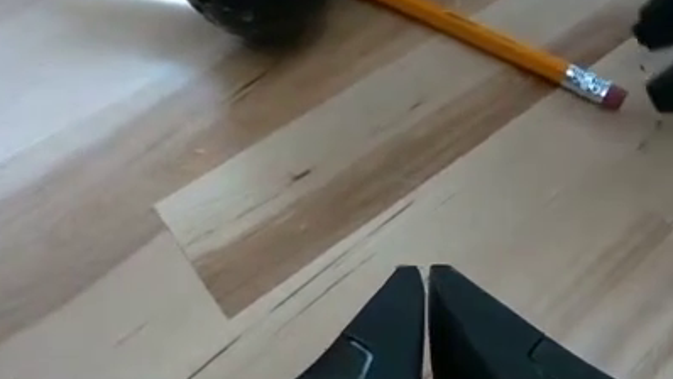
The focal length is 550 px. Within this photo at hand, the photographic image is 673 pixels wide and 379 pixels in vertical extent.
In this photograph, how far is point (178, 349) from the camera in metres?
0.144

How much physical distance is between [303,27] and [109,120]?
7.4 centimetres

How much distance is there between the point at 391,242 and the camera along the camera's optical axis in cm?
15.5

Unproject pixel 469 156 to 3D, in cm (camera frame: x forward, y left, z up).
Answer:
(16.8, -4.1, 1.0)

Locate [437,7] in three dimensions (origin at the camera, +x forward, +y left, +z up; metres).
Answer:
(0.195, -0.036, 0.065)

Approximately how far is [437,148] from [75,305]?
0.112 m

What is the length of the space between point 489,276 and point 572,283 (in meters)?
0.023

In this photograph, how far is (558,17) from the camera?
0.642 feet

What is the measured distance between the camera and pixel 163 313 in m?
0.149

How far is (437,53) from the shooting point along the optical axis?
191 millimetres

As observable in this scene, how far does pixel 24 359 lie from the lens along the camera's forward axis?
5.74 inches

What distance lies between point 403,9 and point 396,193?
77 mm

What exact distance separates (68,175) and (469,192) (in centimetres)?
12.3

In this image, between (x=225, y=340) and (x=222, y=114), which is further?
(x=222, y=114)

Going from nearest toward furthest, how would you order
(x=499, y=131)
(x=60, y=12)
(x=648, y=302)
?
1. (x=648, y=302)
2. (x=499, y=131)
3. (x=60, y=12)

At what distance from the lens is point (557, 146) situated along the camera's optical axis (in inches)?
6.57

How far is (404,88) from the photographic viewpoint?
183 mm

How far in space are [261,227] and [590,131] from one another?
0.352 ft

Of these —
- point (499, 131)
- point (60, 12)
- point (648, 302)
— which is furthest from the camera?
point (60, 12)

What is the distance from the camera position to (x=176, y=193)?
0.554 feet

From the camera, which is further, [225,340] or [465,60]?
[465,60]

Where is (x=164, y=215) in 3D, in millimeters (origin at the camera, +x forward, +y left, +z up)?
(165, 50, -8)

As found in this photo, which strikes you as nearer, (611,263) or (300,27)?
(611,263)
